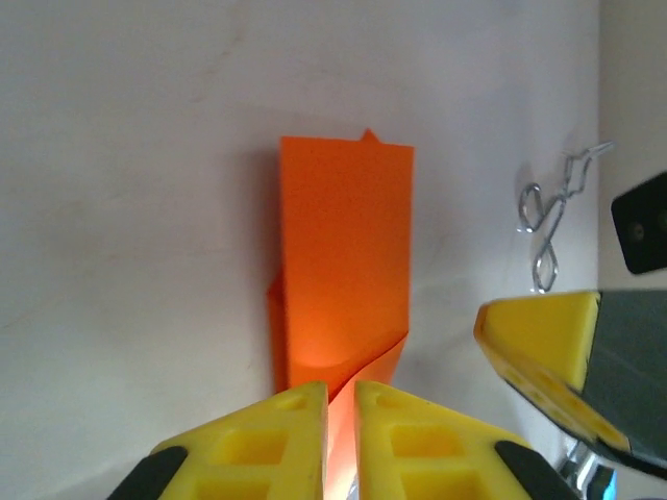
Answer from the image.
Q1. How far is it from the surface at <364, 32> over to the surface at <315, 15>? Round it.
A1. 3 centimetres

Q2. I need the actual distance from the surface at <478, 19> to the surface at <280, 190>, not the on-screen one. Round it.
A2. 22 centimetres

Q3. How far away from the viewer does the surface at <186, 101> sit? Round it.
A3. 13 centimetres

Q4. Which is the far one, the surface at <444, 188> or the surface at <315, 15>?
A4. the surface at <444, 188>

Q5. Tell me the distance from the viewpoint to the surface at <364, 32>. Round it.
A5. 20 centimetres

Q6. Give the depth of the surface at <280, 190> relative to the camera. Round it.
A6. 16 centimetres

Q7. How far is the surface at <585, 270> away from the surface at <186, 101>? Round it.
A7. 53 centimetres

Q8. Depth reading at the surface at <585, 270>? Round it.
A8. 51 centimetres

